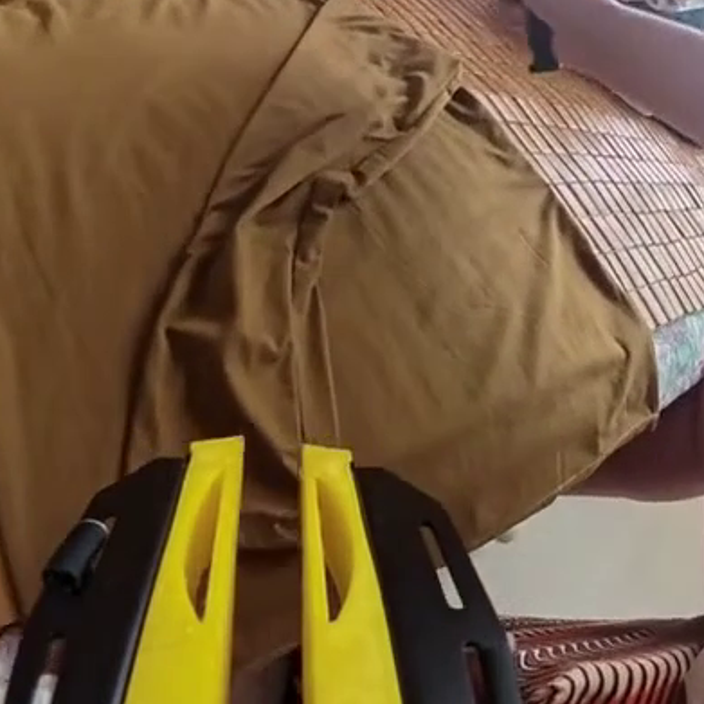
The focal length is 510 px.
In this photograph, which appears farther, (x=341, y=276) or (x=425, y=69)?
(x=425, y=69)

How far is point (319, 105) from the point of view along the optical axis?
0.436 metres

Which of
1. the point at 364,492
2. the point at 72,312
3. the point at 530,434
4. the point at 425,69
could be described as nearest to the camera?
the point at 364,492

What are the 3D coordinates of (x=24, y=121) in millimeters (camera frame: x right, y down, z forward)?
(-240, -188, 319)

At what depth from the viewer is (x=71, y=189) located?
12.02 inches

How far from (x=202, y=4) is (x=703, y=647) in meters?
0.830

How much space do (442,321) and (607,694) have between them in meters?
0.313

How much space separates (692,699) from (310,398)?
1.361 ft

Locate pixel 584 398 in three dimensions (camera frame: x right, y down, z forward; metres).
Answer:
(0.197, 0.034, 0.407)

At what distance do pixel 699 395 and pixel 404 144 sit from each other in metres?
0.494

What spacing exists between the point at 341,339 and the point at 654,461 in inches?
22.34

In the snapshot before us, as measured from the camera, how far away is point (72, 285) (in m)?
0.276

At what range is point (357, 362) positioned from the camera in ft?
1.064

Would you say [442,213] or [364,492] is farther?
[442,213]

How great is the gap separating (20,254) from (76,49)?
0.816 ft

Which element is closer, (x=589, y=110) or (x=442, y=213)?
(x=442, y=213)

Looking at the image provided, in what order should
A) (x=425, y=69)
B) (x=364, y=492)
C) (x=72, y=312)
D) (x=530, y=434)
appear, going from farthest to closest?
(x=425, y=69) → (x=530, y=434) → (x=72, y=312) → (x=364, y=492)

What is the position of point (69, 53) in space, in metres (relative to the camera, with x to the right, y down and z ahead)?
(-0.240, -0.283, 0.375)

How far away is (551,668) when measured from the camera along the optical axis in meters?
0.343

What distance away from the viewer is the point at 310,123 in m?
0.416

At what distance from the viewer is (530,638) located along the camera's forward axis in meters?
0.460

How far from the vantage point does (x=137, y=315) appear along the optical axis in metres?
0.283

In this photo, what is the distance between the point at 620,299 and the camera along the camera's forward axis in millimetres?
479
